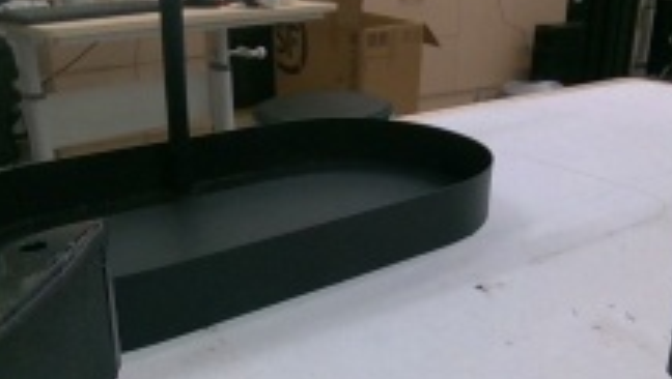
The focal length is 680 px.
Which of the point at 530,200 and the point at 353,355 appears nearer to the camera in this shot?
the point at 353,355

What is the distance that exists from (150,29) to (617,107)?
1131 mm

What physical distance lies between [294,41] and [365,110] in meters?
1.232

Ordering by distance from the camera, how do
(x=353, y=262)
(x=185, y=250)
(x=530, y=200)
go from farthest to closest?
(x=530, y=200) → (x=185, y=250) → (x=353, y=262)

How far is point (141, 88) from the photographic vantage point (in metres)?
1.964

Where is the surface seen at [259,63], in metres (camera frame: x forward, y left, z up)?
(2.631, 0.296, 0.483)

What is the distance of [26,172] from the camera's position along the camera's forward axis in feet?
1.145

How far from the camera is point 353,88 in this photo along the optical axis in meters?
2.372

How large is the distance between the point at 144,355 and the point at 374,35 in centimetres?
215.1

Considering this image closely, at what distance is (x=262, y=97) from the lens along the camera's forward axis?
269.9 cm

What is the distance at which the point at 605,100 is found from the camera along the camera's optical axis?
0.646 m

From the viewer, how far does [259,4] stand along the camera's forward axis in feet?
5.652

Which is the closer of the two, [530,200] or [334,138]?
[530,200]

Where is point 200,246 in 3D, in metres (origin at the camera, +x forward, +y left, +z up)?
(0.332, 0.067, -0.029)

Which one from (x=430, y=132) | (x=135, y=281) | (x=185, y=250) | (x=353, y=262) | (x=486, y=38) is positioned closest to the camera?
(x=135, y=281)

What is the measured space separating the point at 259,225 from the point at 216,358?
4.91 inches

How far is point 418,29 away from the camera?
2.394 m

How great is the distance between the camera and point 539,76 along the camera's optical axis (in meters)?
3.293

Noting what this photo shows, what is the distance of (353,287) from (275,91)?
2459 millimetres

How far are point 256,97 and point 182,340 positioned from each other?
8.164 ft

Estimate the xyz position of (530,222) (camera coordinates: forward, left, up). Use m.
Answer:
(0.361, -0.103, -0.018)

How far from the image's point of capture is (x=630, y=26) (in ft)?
4.791

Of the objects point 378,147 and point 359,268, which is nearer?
point 359,268
